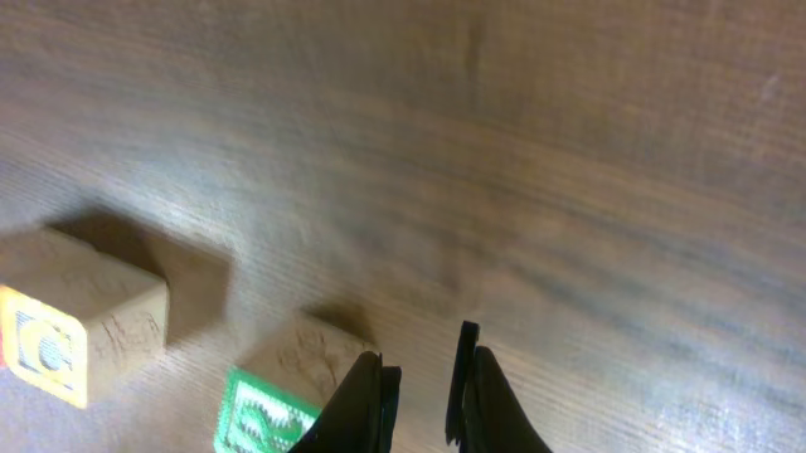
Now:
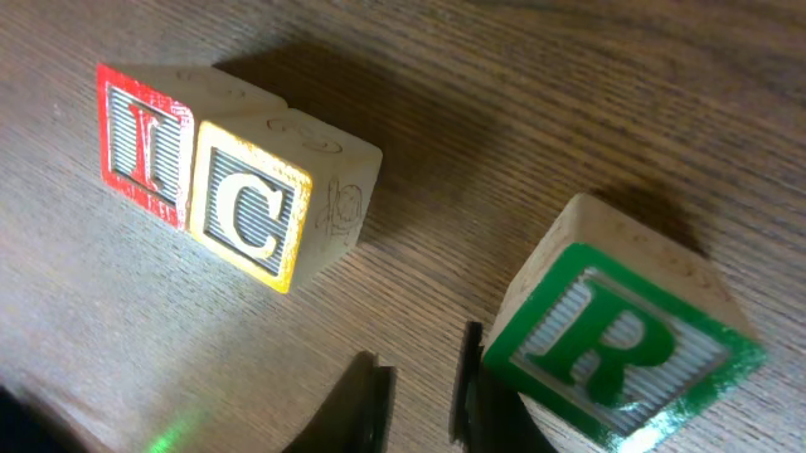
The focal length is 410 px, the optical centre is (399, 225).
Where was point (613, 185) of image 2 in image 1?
[305, 296]
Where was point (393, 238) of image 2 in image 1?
[187, 340]
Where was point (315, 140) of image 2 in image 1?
[104, 285]
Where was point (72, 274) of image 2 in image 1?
out of view
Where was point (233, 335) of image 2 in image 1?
[85, 433]
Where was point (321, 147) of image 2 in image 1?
[106, 292]
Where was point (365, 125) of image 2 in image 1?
[152, 264]
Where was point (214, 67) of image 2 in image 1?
[43, 228]
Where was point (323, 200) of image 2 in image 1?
[101, 334]
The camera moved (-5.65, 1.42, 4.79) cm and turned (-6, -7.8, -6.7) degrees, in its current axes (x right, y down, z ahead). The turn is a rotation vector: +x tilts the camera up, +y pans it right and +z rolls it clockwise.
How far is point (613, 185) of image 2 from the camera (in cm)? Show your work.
In image 1: (305, 296)
Lens distortion: small
Without the rotation = (305, 296) rotated by (6, 7.8, 6.7) degrees = (358, 244)
Parallax in x = 358 - 613 = -255 px
Pixels from centre = 358 - 399 = -41 px
Depth = (focal length · move right - pixels from centre · move ahead) / parallax = (410 · (-5.65) - (-41) · 4.79) / (-255) = (-2316.5 - (-196.39)) / (-255) = -2120.11 / (-255) = 8.3 cm
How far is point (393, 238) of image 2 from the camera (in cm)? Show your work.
In image 1: (187, 340)
Lens distortion: small
Without the rotation = (187, 340) rotated by (6, 7.8, 6.7) degrees = (248, 269)
Parallax in x = 248 - 393 = -145 px
Pixels from centre = 248 - 399 = -151 px
Depth = (focal length · move right - pixels from centre · move ahead) / parallax = (410 · (-5.65) - (-151) · 4.79) / (-145) = (-2316.5 - (-723.29)) / (-145) = -1593.21 / (-145) = 11.0 cm
